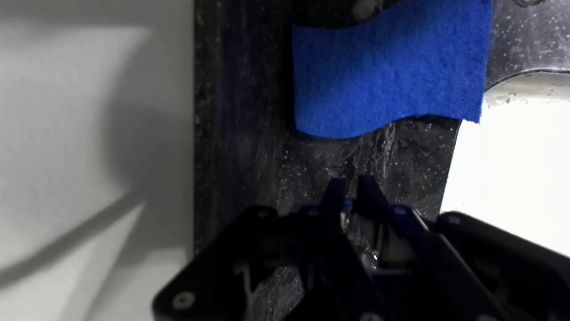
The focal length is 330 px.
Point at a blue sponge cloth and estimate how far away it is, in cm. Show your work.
Position in the image: (388, 69)
Edge pixels: (294, 79), (487, 55)
Size in the image = √((487 - 294)² + (79 - 55)²) = 194 px
Real size ≈ 11.0 cm
Depth = focal length × real size / size in the image = 330 × 11.0 / 194 = 18.7 cm
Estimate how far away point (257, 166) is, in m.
0.206
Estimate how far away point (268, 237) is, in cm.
11.0
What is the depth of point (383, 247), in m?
0.130
